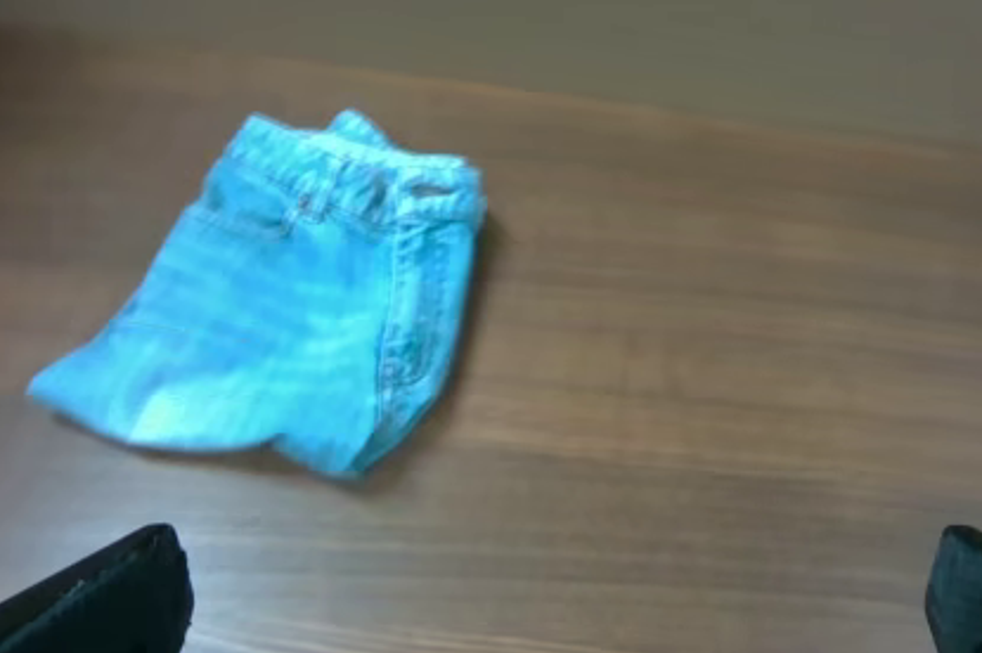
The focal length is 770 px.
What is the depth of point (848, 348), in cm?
59.5
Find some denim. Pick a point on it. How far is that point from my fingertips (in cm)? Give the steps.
Where the fingertips would meet: at (557, 564), depth ≈ 9.5 cm
Denim: at (275, 341), depth ≈ 50.8 cm
Forward = object depth - fingertip depth = 50.8 - 9.5 = 41.3 cm
Right of the fingertips ≈ -19.1 cm
Down from the fingertips ≈ -0.1 cm
Straight-line distance = sqrt(forward^2 + right^2 + down^2) = sqrt(41.3^2 + (-19.1)^2 + (-0.1)^2) = 45.5 cm
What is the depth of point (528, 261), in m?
0.61
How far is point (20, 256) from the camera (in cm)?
55.3
